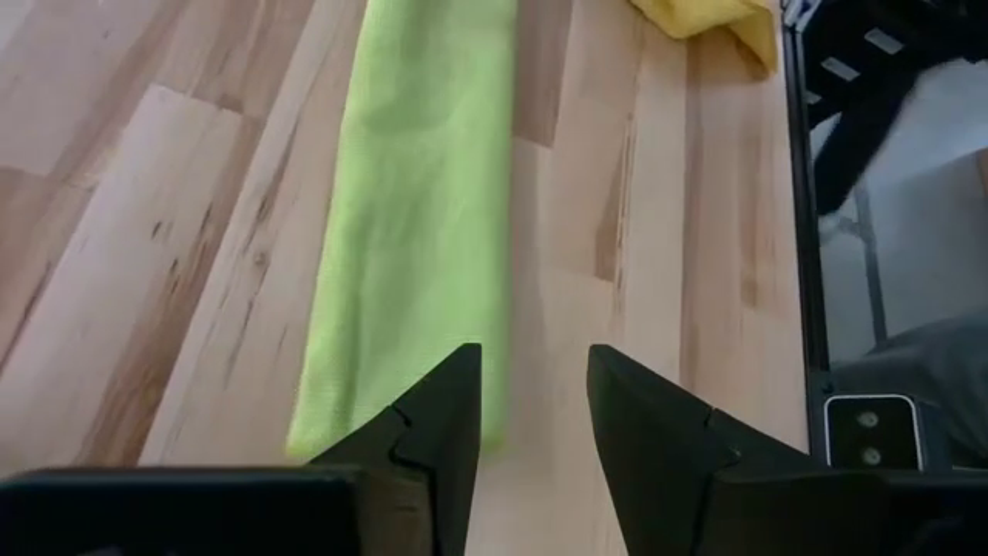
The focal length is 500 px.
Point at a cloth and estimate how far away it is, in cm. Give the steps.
Position in the image: (412, 286)
Edge pixels: (327, 225), (507, 234)
Size in the image = √((507 − 327)² + (234 − 225)²) = 180 px
Real size ≈ 8.1 cm
Depth = focal length × real size ÷ size in the image = 500 × 8.1 ÷ 180 = 22.5 cm
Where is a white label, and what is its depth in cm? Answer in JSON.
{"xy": [886, 44], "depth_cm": 49.9}
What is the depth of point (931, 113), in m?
2.304
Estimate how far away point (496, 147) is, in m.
0.248
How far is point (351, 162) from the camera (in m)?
0.217
